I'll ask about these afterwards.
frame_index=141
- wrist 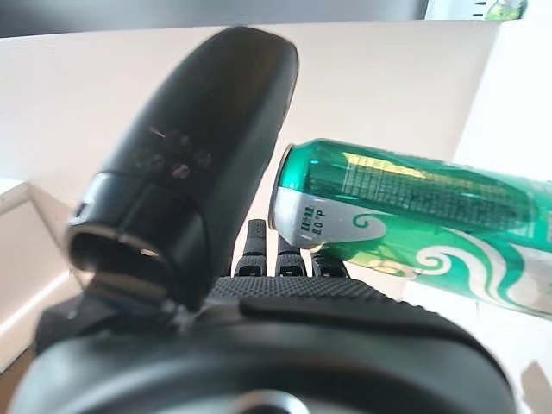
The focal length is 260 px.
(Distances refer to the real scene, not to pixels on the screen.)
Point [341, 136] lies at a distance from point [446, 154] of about 11.5 cm.
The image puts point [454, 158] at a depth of 29.2 cm.
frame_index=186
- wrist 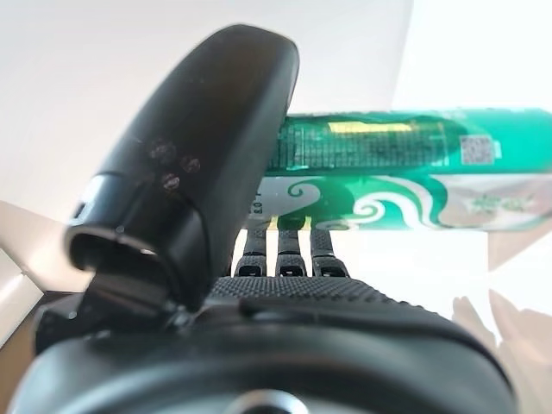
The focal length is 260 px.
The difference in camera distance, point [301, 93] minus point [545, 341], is 19.2 cm.
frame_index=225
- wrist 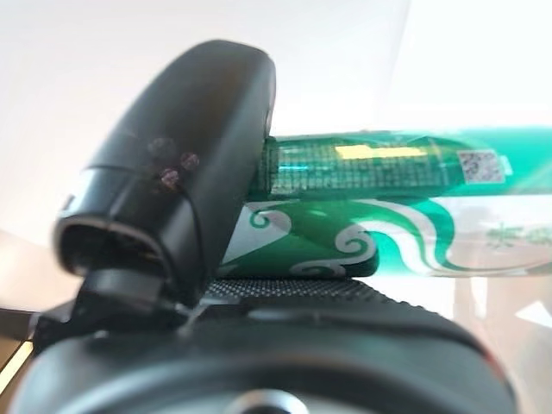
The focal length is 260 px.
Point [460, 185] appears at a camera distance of 7.0 cm.
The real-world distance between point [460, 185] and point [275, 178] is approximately 5.0 cm.
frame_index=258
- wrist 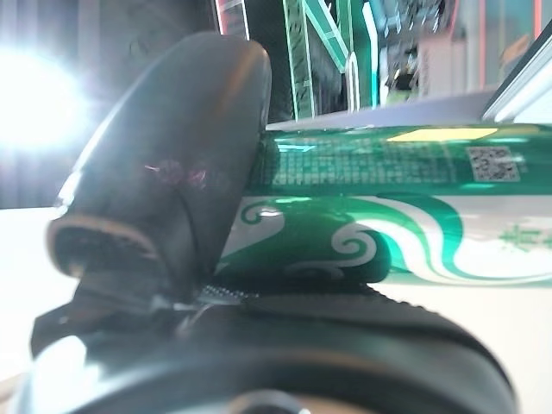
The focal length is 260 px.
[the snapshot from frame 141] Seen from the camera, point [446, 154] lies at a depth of 29.4 cm.
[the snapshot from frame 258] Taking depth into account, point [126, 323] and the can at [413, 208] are 6.7 cm apart.
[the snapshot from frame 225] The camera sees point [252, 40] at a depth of 25.9 cm.
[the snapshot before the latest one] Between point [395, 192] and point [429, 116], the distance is 18.5 cm.
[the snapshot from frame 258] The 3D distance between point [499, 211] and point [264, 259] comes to 5.8 cm.
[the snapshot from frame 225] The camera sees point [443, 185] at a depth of 7.0 cm.
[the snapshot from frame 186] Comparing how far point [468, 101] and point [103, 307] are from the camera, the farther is point [468, 101].
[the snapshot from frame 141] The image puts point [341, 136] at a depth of 31.9 cm.
